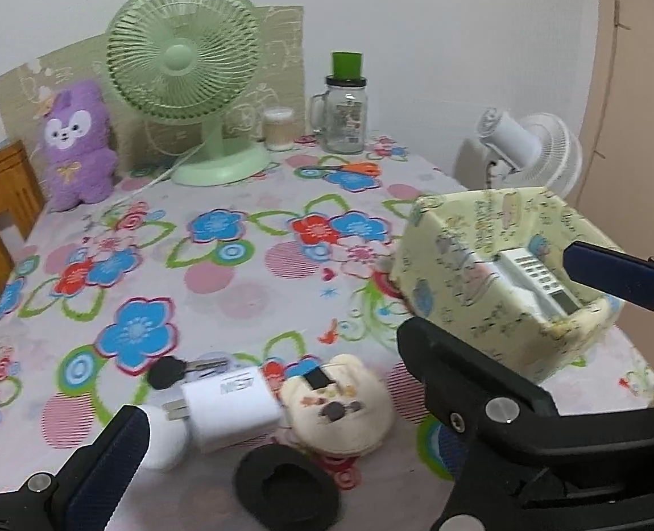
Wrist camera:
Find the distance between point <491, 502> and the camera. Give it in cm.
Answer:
About 4.4 centimeters.
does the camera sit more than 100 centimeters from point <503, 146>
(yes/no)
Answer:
No.
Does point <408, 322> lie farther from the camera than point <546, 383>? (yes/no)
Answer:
No.
